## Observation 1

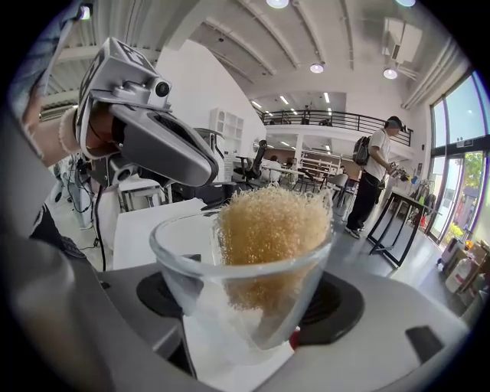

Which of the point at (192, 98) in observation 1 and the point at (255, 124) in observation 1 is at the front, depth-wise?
the point at (192, 98) in observation 1
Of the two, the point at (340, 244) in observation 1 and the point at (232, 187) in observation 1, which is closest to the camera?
the point at (232, 187) in observation 1
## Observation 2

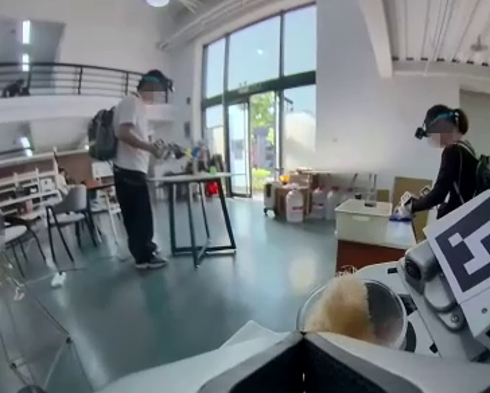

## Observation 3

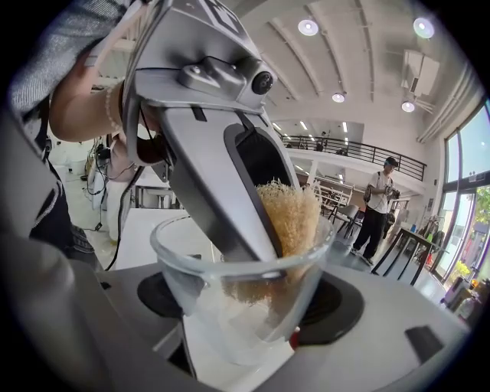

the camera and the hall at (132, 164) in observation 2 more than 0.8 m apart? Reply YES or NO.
YES
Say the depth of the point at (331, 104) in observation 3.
4.10 m
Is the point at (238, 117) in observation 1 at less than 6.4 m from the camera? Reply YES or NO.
YES
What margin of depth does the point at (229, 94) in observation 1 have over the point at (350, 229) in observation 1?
1.19 m
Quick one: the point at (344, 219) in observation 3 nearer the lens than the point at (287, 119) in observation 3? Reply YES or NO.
YES
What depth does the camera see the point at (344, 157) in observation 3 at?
4.03 m
